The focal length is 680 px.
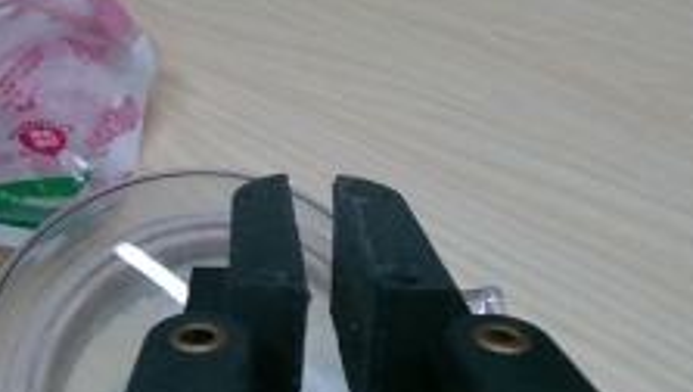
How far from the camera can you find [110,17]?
1.116 ft

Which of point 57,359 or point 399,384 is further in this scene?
point 57,359

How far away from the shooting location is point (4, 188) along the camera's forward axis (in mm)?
239

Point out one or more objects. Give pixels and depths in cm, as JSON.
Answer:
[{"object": "bag", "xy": [13, 110], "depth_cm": 28.1}]

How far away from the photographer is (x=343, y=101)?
1.072 ft

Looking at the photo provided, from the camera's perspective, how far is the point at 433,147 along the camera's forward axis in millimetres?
303

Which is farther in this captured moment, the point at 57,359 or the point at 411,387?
the point at 57,359

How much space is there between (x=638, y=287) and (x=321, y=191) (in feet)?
0.400

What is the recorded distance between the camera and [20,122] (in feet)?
0.898

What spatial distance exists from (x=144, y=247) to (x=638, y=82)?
269 millimetres

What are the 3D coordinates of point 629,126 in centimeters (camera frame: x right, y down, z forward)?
(12.0, -3.0, 30.9)

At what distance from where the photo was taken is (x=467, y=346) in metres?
0.070

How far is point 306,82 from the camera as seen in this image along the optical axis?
0.336 metres

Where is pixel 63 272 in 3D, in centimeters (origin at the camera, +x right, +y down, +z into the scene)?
(-5.5, 1.5, 12.6)

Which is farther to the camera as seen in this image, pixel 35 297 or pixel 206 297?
pixel 35 297

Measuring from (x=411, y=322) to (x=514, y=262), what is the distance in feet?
0.626

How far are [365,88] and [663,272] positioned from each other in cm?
15.0

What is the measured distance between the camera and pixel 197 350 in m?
0.066
